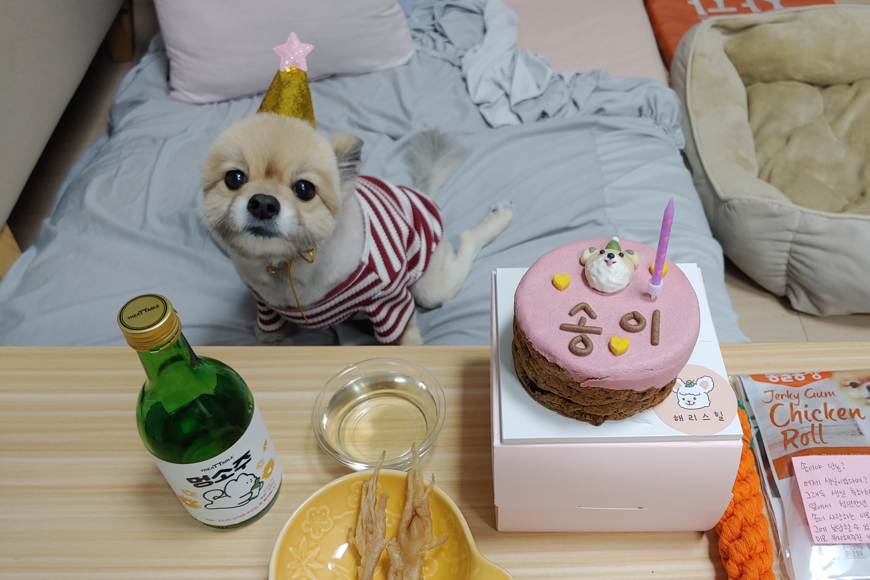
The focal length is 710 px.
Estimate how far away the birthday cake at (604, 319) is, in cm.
43.8
